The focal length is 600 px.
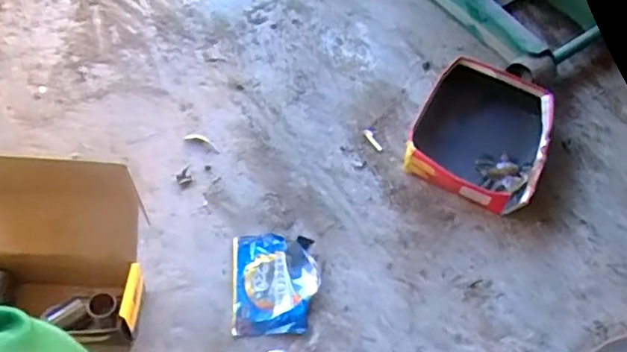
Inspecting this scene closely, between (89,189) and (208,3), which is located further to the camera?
(208,3)

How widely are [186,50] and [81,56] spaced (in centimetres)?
14.7

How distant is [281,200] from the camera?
29.72 inches

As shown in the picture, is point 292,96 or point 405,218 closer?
point 405,218

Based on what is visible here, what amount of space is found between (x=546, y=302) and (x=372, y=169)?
26.9 cm

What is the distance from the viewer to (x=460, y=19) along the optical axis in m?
0.968

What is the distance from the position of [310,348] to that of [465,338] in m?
0.178

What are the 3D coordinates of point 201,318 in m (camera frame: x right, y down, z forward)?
(-0.125, 0.158, 0.665)

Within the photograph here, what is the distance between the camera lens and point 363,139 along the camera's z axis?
82.4 centimetres

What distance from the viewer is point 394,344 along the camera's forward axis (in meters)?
0.671

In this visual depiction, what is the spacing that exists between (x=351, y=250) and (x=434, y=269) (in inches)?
4.12

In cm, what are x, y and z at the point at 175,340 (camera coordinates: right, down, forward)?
(-15.0, 17.8, 64.7)

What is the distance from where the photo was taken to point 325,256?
71.8cm

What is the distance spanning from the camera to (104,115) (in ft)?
2.651

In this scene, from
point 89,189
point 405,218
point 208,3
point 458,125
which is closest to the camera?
point 89,189

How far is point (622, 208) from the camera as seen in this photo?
2.623ft

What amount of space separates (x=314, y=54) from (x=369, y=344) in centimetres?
44.9

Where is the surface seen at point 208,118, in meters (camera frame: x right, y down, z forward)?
(-0.146, -0.079, 0.831)

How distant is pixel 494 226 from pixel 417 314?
16.2 cm

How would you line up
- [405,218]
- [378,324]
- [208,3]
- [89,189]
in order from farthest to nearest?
[208,3] → [405,218] → [378,324] → [89,189]

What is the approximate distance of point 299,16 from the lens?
37.74 inches

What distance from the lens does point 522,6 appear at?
3.327 feet
